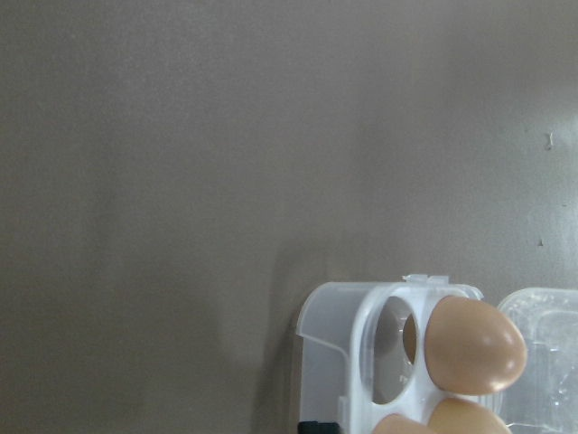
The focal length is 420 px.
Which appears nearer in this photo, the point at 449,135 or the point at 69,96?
the point at 69,96

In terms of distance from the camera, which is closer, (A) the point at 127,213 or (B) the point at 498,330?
(A) the point at 127,213

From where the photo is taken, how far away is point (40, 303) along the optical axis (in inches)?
4.67

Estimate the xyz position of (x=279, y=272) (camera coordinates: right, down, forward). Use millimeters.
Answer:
(-4, 22, 176)

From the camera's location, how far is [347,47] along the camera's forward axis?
21.3 centimetres

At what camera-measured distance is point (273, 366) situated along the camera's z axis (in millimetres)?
170

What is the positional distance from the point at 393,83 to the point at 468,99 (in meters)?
0.089

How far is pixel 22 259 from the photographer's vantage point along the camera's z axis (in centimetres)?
11.6

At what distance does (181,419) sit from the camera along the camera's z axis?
5.66 inches

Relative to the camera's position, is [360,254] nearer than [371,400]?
No

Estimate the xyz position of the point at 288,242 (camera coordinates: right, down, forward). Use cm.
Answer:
(0.0, 1.0, 18.0)

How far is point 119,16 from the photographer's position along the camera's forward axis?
13.8cm

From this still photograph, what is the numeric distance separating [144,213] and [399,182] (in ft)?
0.483

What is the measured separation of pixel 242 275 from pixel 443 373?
0.308 ft

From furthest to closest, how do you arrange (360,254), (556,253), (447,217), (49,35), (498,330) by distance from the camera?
(556,253) > (447,217) > (360,254) > (498,330) > (49,35)

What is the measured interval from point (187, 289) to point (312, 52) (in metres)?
0.123

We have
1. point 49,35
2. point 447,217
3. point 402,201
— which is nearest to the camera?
point 49,35

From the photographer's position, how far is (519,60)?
0.361 m

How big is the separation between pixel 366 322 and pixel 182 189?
0.277 ft

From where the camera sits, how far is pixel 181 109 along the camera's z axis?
0.494 feet

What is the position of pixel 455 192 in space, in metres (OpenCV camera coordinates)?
(0.109, -0.018, 0.276)

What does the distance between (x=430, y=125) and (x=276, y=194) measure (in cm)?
13.3

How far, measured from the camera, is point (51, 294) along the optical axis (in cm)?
12.1
